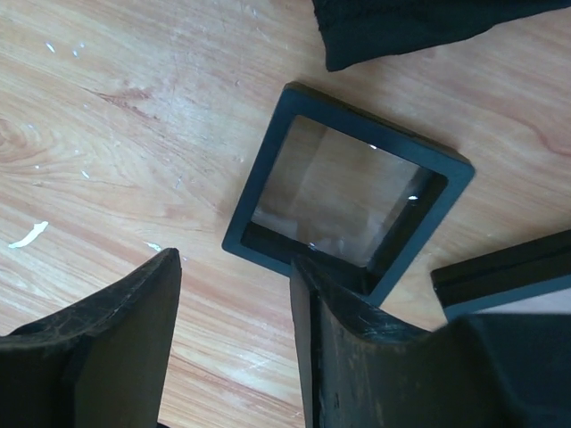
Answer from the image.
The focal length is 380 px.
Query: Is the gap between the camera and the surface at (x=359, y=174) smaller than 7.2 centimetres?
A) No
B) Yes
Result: A
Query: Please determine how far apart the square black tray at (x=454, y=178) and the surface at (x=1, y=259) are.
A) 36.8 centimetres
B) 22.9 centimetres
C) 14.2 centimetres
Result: B
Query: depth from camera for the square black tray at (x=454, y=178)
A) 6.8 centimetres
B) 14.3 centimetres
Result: B
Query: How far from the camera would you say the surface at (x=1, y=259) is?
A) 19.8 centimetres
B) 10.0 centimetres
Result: A
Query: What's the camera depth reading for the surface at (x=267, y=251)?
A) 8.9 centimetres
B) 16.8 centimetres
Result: B
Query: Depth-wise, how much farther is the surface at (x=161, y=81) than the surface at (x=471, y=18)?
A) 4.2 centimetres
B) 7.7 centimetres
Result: A
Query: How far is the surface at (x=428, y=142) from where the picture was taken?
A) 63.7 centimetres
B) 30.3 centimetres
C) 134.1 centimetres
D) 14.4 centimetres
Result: D
